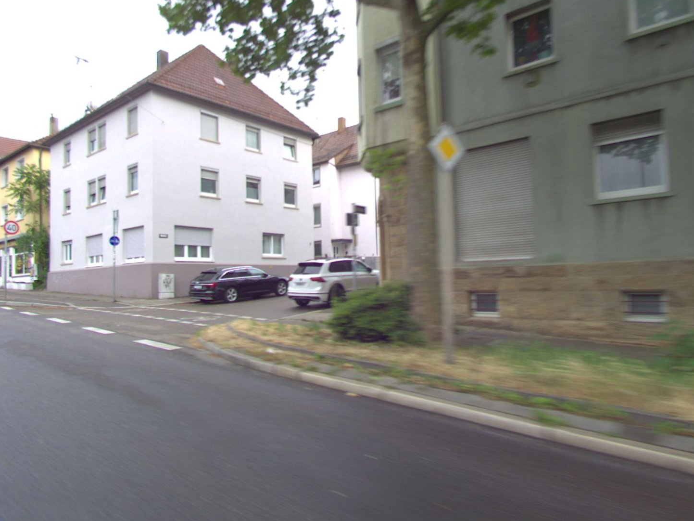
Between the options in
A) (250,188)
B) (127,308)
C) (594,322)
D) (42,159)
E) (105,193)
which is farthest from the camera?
(42,159)

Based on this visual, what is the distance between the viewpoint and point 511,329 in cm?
1094

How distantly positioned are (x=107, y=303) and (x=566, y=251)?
18.4m

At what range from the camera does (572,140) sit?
10201 millimetres

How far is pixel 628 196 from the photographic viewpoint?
374 inches

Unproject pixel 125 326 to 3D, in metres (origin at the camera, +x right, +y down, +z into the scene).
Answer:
(-5.63, 1.62, 12.14)

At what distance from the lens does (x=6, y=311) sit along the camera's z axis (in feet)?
54.0

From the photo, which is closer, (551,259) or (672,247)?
(672,247)

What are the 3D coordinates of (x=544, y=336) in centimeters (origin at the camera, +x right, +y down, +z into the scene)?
(426, 158, 1046)

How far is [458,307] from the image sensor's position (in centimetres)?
559

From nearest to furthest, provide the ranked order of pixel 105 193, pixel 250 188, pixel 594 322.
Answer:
pixel 594 322 → pixel 105 193 → pixel 250 188

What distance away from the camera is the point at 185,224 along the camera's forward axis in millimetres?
22799

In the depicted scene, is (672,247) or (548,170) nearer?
(672,247)

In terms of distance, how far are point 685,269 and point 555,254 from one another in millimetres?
2294

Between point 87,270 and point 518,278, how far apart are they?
23383 millimetres

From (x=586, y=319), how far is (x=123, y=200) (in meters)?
21.2

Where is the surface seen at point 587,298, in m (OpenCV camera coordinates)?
(4.94, 0.75, 9.95)

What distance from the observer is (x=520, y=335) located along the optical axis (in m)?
10.6

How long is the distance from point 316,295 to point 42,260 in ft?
80.9

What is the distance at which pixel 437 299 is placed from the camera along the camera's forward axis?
255 inches

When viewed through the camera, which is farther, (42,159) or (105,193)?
(42,159)

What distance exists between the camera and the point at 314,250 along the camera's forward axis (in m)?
29.6

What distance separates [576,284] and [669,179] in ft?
8.40
